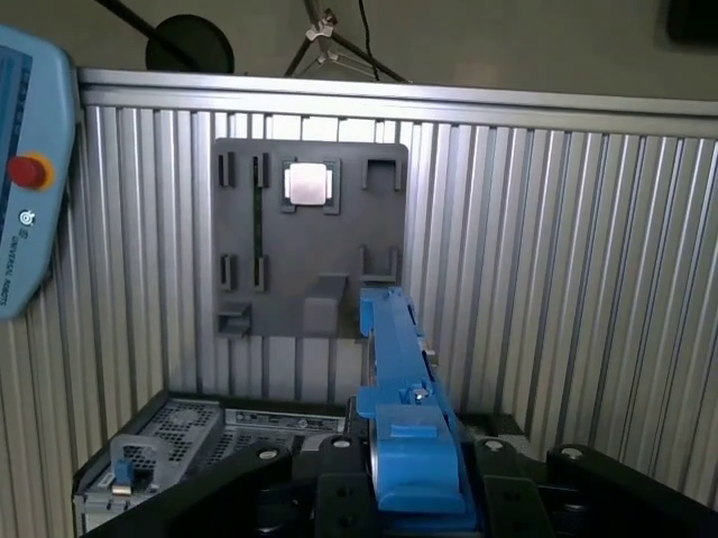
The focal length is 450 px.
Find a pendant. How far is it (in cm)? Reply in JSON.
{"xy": [28, 191], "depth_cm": 44.9}
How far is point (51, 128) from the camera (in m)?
0.431
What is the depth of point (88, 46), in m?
1.193
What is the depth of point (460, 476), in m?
0.108
